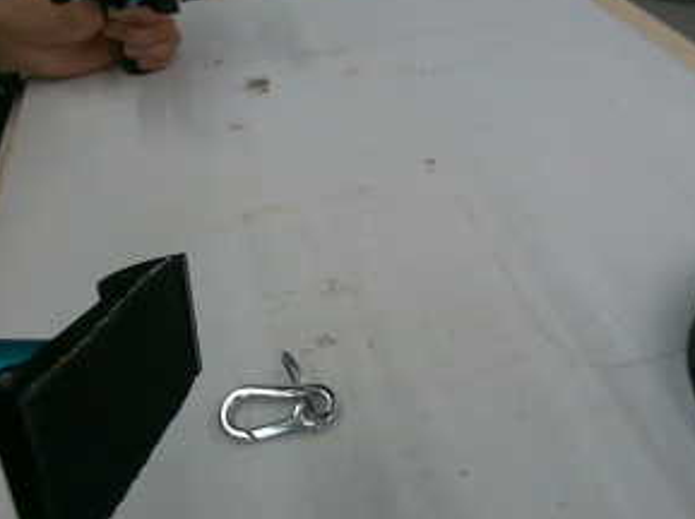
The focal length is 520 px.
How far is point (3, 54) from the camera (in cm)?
37.9
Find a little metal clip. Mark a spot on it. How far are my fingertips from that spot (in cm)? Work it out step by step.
Where the fingertips would meet: at (428, 281), depth ≈ 11.2 cm
Little metal clip: at (313, 402), depth ≈ 21.8 cm
Forward = object depth − fingertip depth = 21.8 − 11.2 = 10.6 cm
Right of the fingertips ≈ -4.0 cm
Down from the fingertips ≈ 5.7 cm
Distance = √(forward² + right² + down²) = √(10.6² + (-4.0)² + 5.7²) = 12.7 cm
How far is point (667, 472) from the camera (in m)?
0.203
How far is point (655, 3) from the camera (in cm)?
213.4
